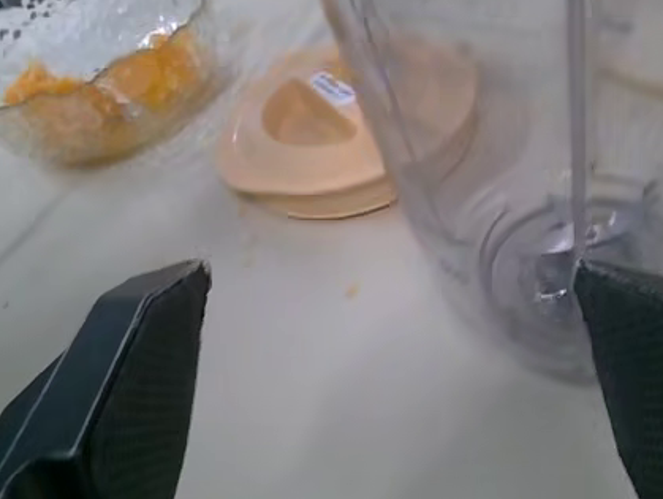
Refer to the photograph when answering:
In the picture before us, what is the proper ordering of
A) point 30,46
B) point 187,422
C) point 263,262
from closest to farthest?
point 187,422
point 263,262
point 30,46

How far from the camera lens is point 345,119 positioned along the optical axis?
0.312 m

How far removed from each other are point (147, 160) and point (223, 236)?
0.103 metres

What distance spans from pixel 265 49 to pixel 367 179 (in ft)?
0.626

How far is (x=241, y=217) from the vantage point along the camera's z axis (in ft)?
1.041

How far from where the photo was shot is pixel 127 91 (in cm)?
35.6

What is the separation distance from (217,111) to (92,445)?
0.357 m

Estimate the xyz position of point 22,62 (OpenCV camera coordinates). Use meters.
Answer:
(-0.218, -0.133, 0.439)

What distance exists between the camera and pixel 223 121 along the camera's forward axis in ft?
1.272

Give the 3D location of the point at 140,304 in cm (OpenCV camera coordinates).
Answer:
(-2.3, 0.7, 7.7)

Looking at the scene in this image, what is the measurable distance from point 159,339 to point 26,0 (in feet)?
1.486

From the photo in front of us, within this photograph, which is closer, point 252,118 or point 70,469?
point 70,469

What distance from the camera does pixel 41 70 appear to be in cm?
43.9

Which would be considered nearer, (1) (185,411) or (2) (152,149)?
(1) (185,411)

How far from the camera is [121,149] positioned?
1.267 ft

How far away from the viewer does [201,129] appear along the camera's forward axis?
1.271ft

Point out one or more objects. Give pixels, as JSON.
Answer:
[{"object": "jar", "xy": [529, 103]}]

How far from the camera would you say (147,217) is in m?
0.342
